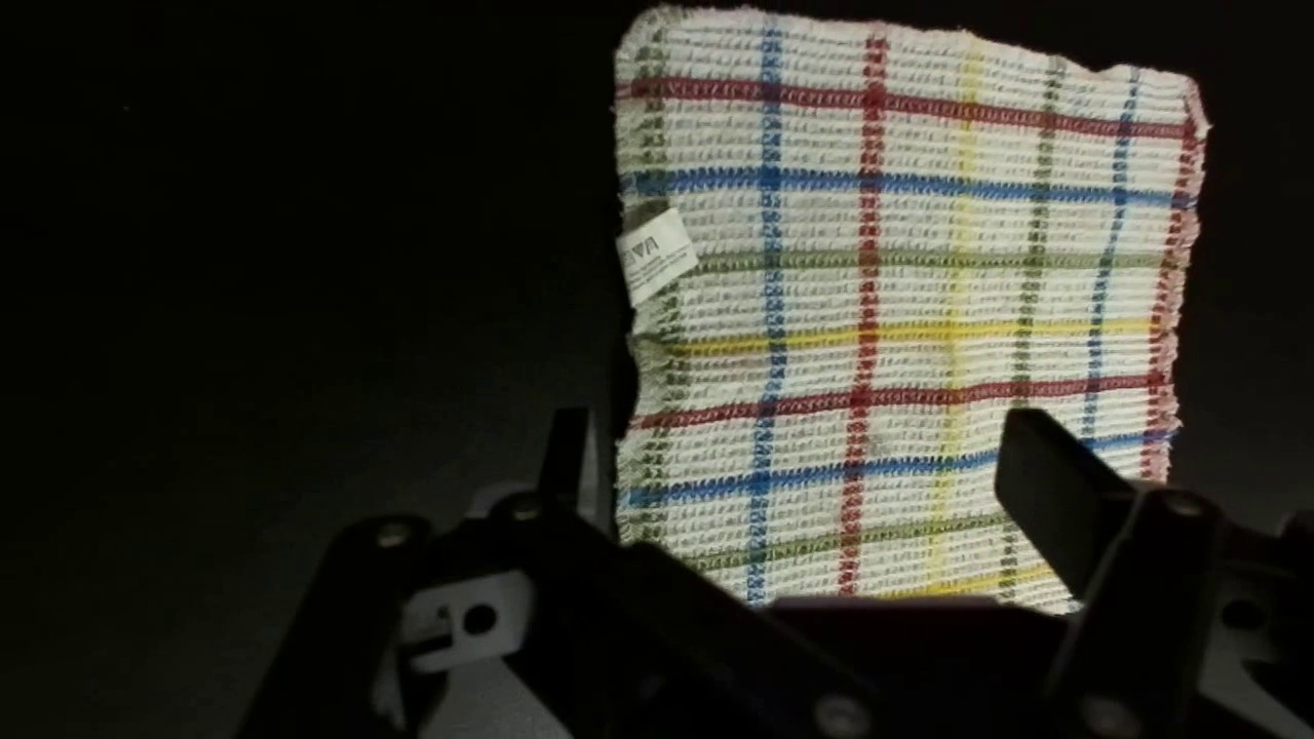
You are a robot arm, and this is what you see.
Ranking the cloth at (928, 183) and the small white tag at (659, 258) by distance from the camera, which comes out farther?

the cloth

Am I right that the small white tag at (659, 258) is wider than 1 centimeter?

yes

